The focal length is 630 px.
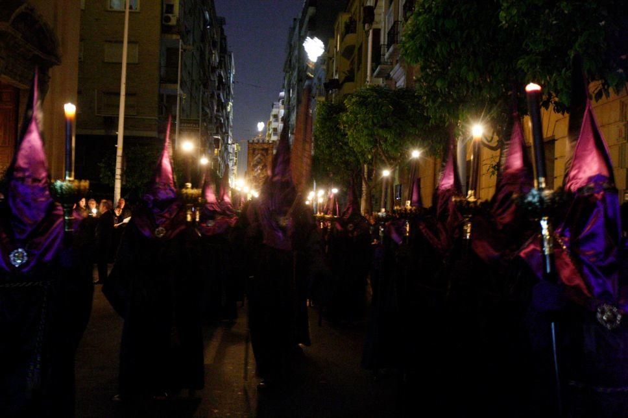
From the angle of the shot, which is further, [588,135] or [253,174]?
[253,174]

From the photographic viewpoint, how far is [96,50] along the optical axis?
3947cm

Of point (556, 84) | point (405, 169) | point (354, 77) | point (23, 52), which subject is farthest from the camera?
point (354, 77)

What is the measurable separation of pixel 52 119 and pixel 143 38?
18.8 meters

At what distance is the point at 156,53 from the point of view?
39906 mm

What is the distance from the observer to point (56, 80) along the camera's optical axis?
23.1 metres

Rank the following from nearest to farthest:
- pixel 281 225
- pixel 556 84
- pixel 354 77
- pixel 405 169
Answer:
pixel 281 225 < pixel 556 84 < pixel 405 169 < pixel 354 77

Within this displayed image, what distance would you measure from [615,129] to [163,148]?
29.6 ft

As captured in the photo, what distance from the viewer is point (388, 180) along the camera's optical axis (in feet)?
116

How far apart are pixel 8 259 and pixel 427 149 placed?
18569 mm

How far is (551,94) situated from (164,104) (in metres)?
34.5

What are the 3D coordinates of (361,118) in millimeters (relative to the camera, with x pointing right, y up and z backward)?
(1628, 3133, -21906)

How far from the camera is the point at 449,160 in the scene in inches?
265

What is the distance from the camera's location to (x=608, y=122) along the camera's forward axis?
39.7 feet

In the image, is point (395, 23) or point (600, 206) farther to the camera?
point (395, 23)

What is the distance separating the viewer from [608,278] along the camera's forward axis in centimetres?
390

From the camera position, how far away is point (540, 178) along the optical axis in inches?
149

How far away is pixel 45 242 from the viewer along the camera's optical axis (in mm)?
4512

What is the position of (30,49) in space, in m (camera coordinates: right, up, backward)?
(-9.08, 5.11, -20.30)

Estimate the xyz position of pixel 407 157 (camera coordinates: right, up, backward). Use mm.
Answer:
(3726, 2064, -25328)

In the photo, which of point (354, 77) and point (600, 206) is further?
point (354, 77)

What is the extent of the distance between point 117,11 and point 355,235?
107 feet

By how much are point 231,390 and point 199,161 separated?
270 inches
